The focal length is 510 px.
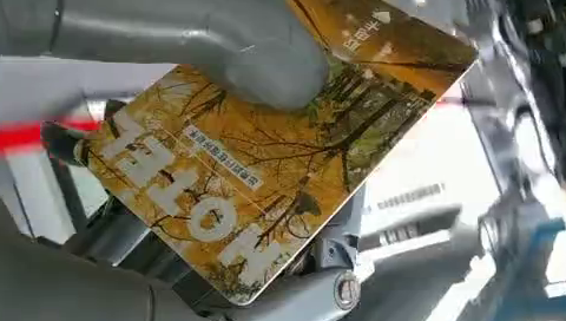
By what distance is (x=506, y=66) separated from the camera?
5.985 feet

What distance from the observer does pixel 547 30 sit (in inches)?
71.11

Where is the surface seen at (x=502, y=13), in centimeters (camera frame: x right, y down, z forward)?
(82.4, -55.0, 187.6)

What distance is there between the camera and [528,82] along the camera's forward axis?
6.073ft

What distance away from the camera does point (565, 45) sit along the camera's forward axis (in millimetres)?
1784

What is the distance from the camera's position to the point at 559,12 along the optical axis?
181.5 centimetres

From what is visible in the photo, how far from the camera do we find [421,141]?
7329 millimetres

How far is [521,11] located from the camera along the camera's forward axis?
1.83m

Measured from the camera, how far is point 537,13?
5.968 ft

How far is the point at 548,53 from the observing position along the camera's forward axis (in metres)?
1.81
